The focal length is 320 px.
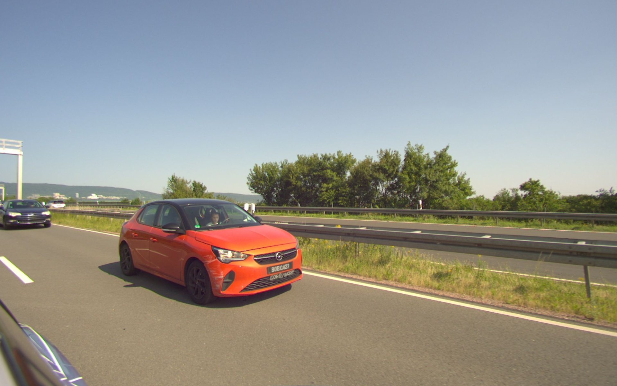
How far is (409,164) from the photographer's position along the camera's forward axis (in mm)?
25767

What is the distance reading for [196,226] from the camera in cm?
621

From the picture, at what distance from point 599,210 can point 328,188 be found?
18.2 m

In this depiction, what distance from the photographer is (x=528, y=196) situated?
2022 centimetres

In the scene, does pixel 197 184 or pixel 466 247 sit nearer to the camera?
pixel 466 247

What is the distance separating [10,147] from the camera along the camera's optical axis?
35583 millimetres

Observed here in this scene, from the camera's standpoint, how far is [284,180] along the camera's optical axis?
35.2 meters

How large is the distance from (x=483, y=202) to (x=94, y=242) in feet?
71.7

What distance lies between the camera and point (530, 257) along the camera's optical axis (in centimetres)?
493

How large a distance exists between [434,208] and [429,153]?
445 centimetres

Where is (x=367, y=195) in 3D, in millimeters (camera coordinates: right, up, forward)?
(6131, -343, 30761)

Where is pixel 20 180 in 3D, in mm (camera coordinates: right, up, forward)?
(-31519, 1211, 35708)

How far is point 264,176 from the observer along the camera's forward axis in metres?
36.4

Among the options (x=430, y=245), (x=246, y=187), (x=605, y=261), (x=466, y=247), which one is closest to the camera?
(x=605, y=261)

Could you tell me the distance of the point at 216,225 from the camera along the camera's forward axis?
6.61m

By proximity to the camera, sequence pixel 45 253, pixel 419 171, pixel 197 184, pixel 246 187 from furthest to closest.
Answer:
pixel 197 184 > pixel 246 187 > pixel 419 171 > pixel 45 253

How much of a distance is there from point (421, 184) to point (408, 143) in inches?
154

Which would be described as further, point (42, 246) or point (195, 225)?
point (42, 246)

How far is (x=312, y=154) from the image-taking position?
3080cm

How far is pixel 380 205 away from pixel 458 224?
8696 mm

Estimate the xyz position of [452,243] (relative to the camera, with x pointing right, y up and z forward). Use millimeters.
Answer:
(2683, -911, 5764)

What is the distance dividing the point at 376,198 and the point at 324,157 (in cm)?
660

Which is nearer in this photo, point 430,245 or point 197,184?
point 430,245
